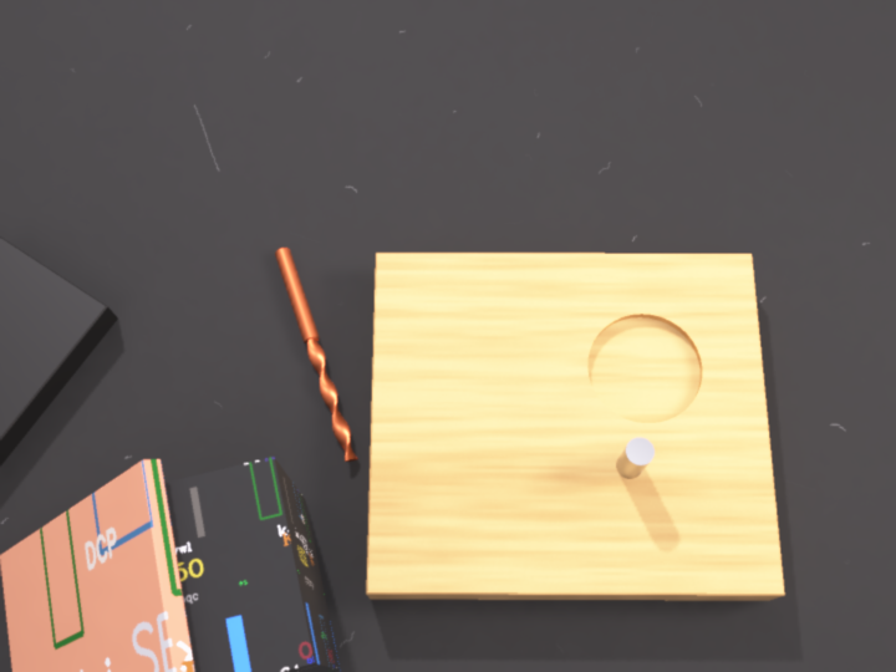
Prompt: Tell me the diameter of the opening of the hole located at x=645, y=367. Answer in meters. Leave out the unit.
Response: 0.04

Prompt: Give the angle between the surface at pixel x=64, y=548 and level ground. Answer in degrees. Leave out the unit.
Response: 47

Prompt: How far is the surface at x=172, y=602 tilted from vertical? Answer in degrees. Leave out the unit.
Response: 48

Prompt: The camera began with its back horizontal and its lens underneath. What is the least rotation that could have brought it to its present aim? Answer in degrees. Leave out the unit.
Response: 19

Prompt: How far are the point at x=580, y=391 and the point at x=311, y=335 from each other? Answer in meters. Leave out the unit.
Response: 0.09

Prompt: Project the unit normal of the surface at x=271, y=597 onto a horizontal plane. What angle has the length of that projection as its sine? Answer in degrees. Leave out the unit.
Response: 0

